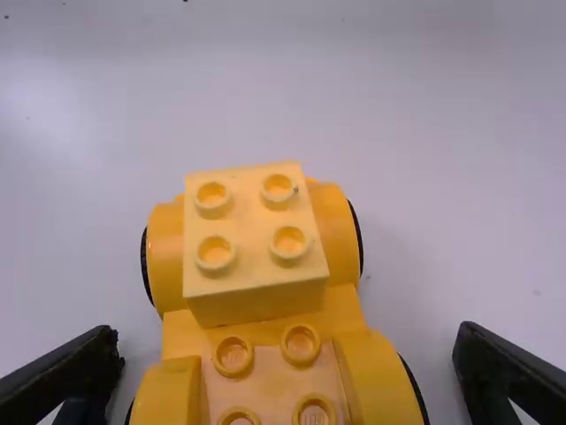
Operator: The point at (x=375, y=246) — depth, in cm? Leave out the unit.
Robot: 12.4
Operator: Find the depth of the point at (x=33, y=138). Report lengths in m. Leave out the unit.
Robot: 0.166
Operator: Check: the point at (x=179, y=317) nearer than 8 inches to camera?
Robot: Yes
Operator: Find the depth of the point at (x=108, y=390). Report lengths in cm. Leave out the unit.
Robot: 9.1
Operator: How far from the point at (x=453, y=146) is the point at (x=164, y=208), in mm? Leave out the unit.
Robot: 128
